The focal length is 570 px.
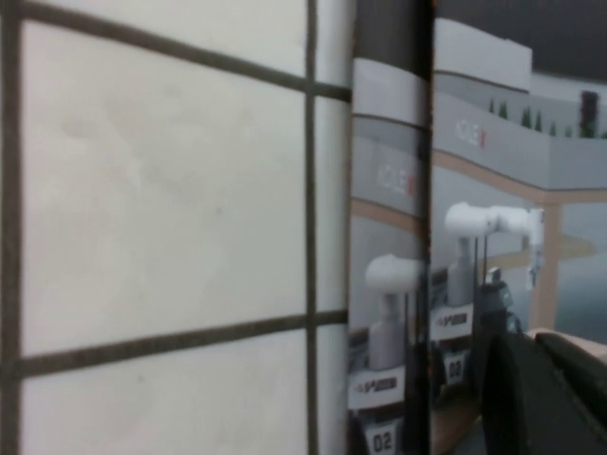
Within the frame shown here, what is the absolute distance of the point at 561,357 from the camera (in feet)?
0.326

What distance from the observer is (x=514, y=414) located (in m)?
0.087

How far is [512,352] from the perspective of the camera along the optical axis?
4.00 inches

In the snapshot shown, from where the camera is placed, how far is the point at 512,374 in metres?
0.095

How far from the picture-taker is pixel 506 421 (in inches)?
3.70

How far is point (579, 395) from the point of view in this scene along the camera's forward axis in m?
0.088
